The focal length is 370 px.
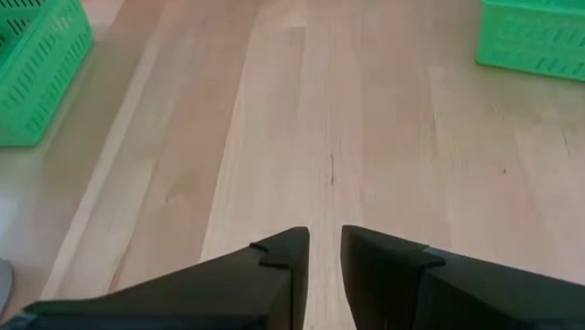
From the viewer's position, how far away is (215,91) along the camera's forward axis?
29.5 cm

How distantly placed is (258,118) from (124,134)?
104mm

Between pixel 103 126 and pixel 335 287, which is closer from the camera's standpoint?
pixel 335 287

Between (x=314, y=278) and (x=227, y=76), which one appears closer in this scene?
(x=314, y=278)

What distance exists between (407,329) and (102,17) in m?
0.416

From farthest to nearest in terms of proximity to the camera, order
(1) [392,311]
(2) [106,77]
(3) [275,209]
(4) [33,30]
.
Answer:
(2) [106,77] → (4) [33,30] → (3) [275,209] → (1) [392,311]

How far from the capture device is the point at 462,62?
280 mm

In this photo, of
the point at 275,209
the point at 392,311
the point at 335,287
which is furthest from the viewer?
the point at 275,209

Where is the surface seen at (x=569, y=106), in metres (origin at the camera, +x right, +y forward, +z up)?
(0.185, 0.246, 0.039)

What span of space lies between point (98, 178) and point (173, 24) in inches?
6.71

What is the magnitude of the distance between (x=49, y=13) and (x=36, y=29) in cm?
2.1

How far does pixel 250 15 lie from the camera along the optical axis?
1.130ft

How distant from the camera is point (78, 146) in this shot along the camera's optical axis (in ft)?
0.917

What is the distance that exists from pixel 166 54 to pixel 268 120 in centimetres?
12.8

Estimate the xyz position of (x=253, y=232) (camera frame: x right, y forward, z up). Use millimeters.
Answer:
(-23, 222, -41)

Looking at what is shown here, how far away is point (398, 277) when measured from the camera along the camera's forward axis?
0.215ft

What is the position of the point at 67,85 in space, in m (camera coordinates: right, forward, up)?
(-0.193, 0.316, 0.068)

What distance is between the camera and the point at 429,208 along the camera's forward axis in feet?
0.712

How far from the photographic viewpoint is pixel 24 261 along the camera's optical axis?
0.754ft

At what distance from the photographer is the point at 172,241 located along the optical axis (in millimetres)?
225

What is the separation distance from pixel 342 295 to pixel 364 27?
22.3 cm

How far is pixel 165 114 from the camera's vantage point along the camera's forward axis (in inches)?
11.29

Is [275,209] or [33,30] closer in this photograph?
[275,209]
